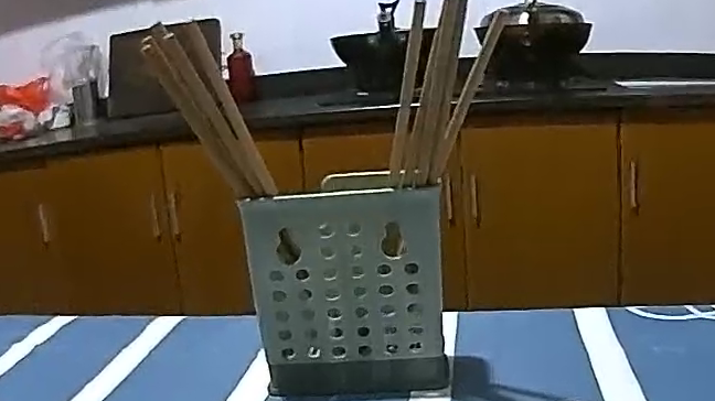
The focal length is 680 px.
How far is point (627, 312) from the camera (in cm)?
59.4
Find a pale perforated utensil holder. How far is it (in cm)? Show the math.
Location: (343, 262)
Edge pixels: (251, 289), (441, 279)
Size in pixels = sqrt((441 - 251)**2 + (289 - 279)**2) = 190 px
True size ~ 12.9 cm
Depth = focal length * true size / size in pixels = 680 * 12.9 / 190 = 46.2 cm
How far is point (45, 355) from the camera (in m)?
0.55
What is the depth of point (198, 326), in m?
0.61
